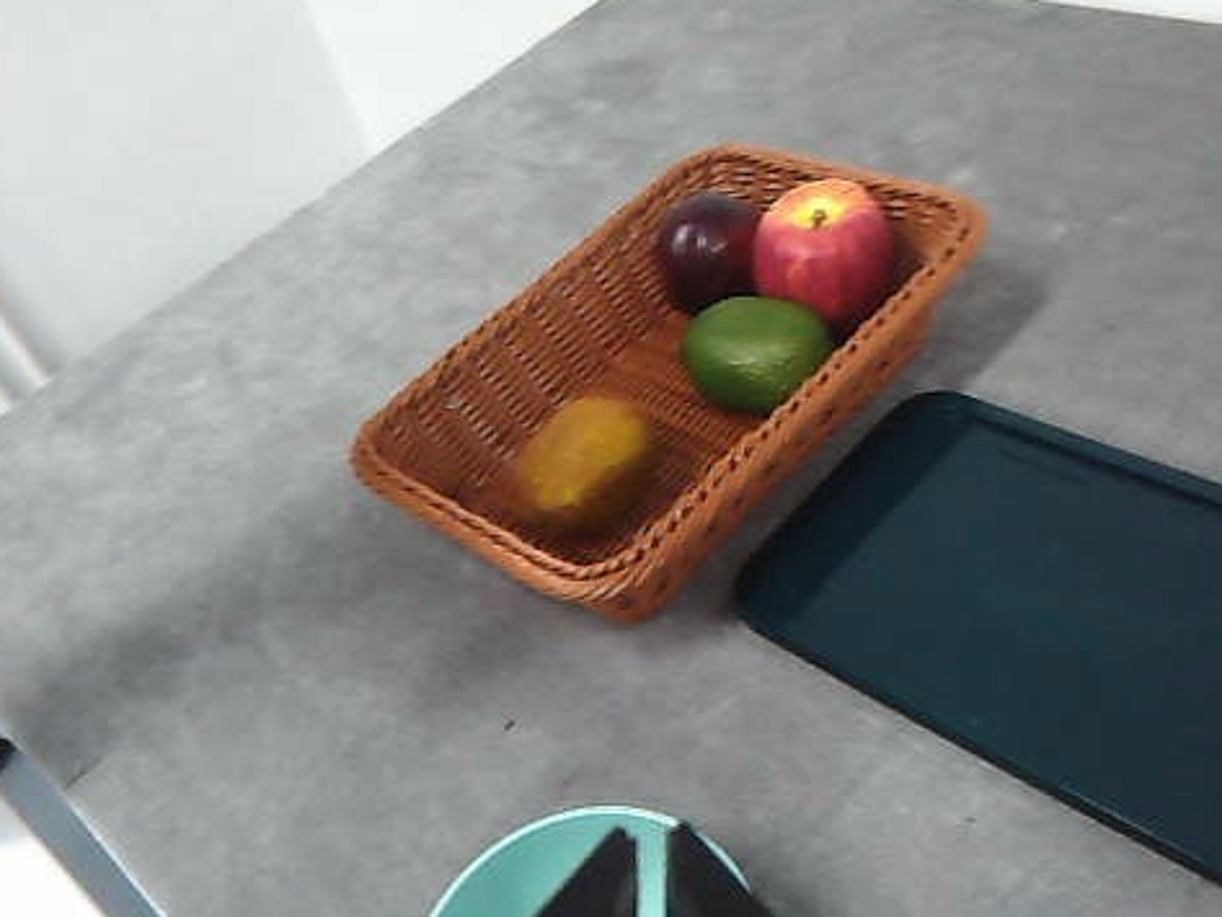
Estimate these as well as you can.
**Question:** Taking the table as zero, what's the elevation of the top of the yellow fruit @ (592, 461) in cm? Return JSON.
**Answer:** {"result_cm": 6.2}

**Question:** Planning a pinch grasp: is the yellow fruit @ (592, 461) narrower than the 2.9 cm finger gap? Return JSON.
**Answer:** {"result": false}

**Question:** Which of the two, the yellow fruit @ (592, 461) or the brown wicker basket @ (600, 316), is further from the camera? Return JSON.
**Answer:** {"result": "brown wicker basket"}

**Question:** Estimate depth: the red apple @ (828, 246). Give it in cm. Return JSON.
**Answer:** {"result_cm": 55.0}

